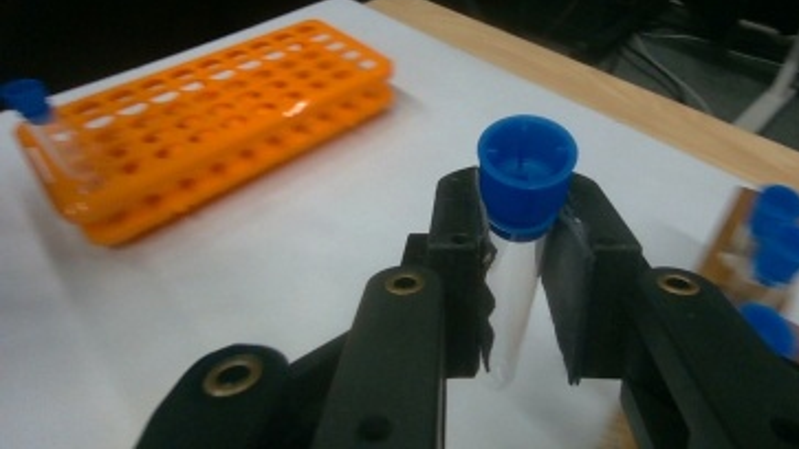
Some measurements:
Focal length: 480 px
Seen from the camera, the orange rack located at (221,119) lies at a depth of 332 millimeters.
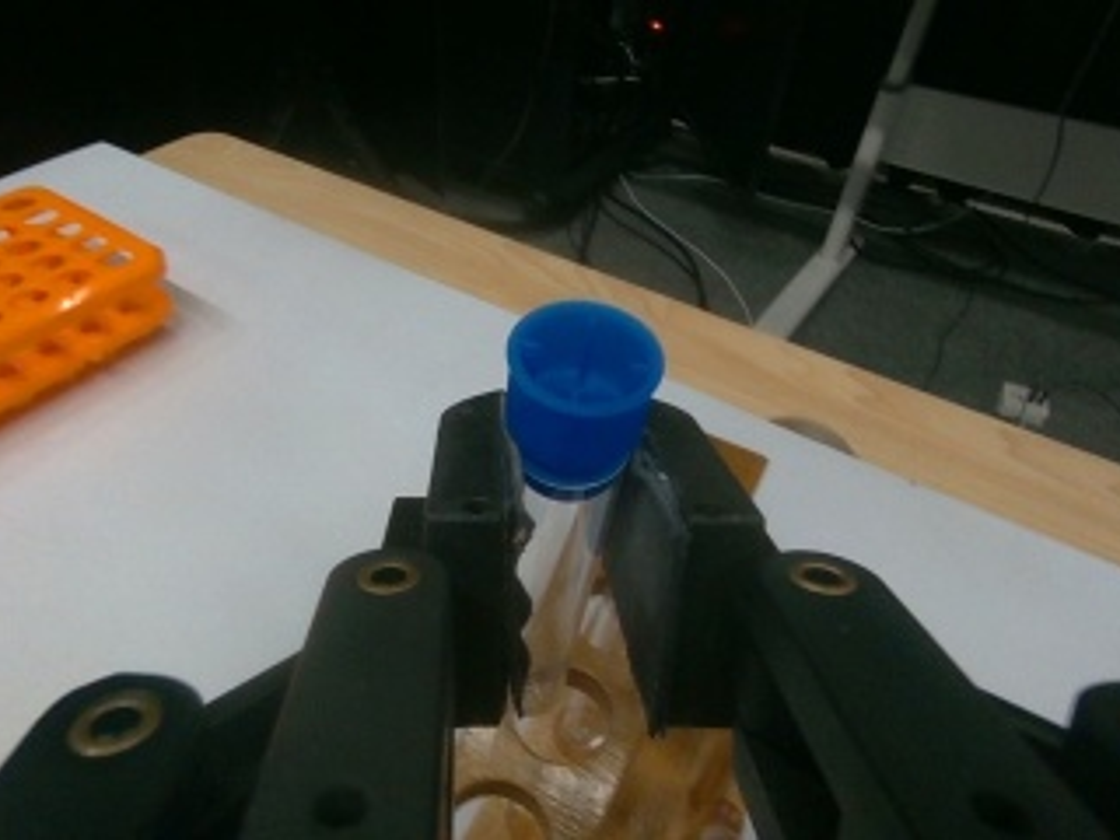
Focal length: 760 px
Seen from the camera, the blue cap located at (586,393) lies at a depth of 73 millimeters.
